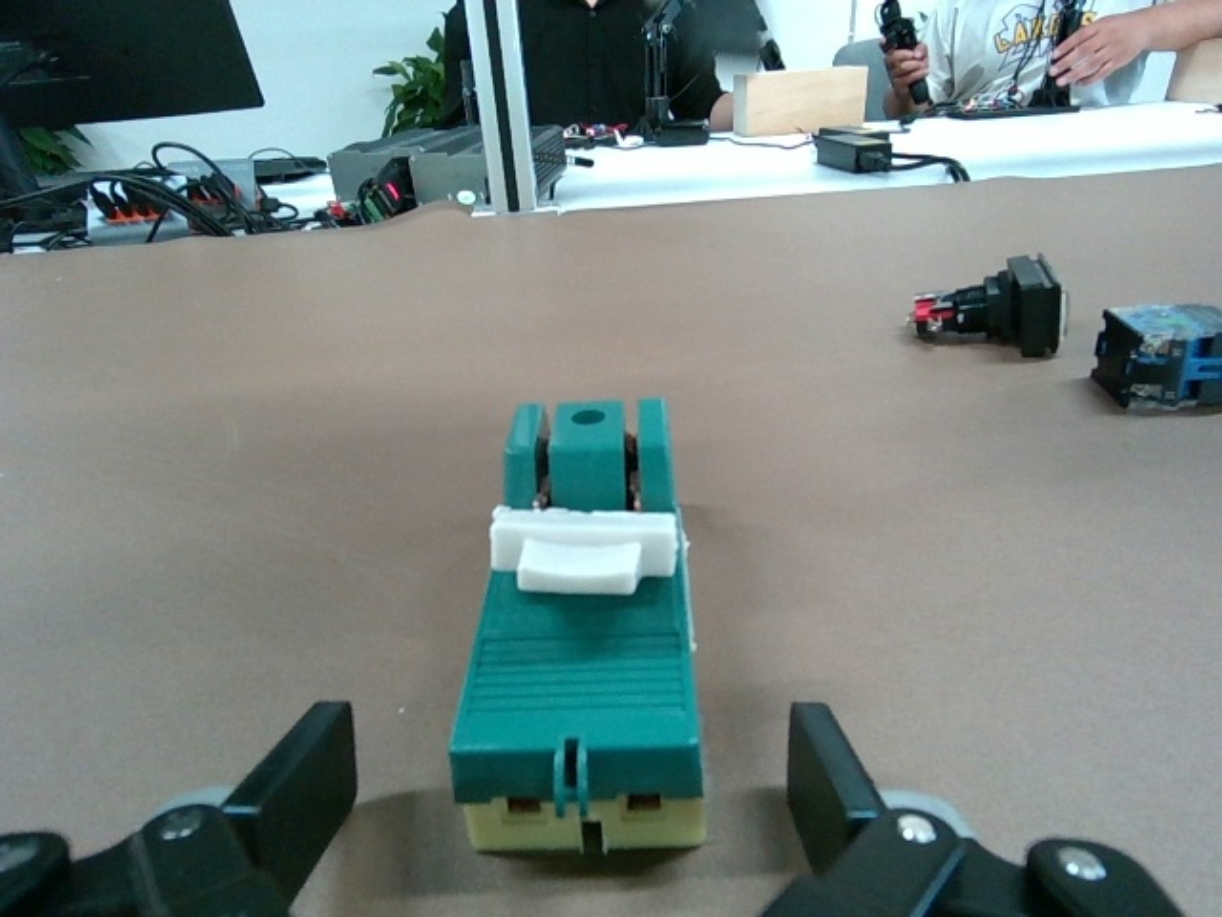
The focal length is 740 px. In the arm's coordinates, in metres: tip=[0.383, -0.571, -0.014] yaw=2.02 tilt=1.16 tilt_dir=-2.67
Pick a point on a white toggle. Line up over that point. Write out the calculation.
White toggle: pixel (585, 549)
Spot straight below the gripper: (570, 746)
Offset right in the image ≈ 0.006 m
Offset up in the image ≈ 0.018 m
Image right, in the arm's axes = (cos(yaw), sin(yaw)) = (cos(2.02), sin(2.02)) = (-0.434, 0.901)
Image up, in the arm's axes = (-sin(yaw), cos(yaw)) = (-0.901, -0.434)
Move = offset right · image right + offset up · image up = 0.006 · (-0.434, 0.901) + 0.018 · (-0.901, -0.434) = (-0.019, -0.002) m
Goal = tip + move = (0.383, -0.571) + (-0.019, -0.002) = (0.364, -0.573) m
Distance to move = √((-0.019)² + (-0.002)²) = 0.019 m
Lined up before the move (within 0.02 m)? 0.019 < 0.02, so yes
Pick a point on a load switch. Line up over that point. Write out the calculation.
Load switch: pixel (585, 614)
Spot straight below the gripper: (570, 746)
Offset right in the image ≈ 0.006 m
Offset up in the image ≈ 0.005 m
Image right, in the arm's axes = (cos(yaw), sin(yaw)) = (cos(2.02), sin(2.02)) = (-0.434, 0.901)
Image up, in the arm's axes = (-sin(yaw), cos(yaw)) = (-0.901, -0.434)
Move = offset right · image right + offset up · image up = 0.006 · (-0.434, 0.901) + 0.005 · (-0.901, -0.434) = (-0.007, 0.003) m
Goal = tip + move = (0.383, -0.571) + (-0.007, 0.003) = (0.376, -0.568) m
Distance to move = √((-0.007)² + 0.003²) = 0.008 m
Lined up before the move (within 0.02 m)? 0.008 < 0.02, so yes
